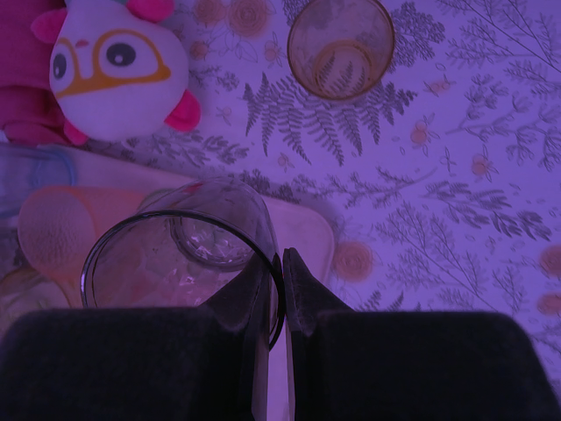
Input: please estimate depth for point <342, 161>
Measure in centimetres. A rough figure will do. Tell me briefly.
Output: Close to 32 cm.
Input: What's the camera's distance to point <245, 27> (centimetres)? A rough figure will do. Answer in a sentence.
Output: The depth is 32 cm.
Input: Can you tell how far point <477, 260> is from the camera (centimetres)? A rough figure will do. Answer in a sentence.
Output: It's roughly 31 cm from the lens.
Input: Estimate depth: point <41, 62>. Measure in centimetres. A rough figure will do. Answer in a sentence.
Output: The depth is 32 cm.
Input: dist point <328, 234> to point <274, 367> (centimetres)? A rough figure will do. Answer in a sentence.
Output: I get 15 cm.
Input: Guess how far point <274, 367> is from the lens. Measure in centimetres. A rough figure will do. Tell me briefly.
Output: Approximately 36 cm.
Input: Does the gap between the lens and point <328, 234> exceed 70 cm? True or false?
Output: False
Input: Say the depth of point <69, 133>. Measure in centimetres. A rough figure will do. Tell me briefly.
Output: Close to 33 cm.
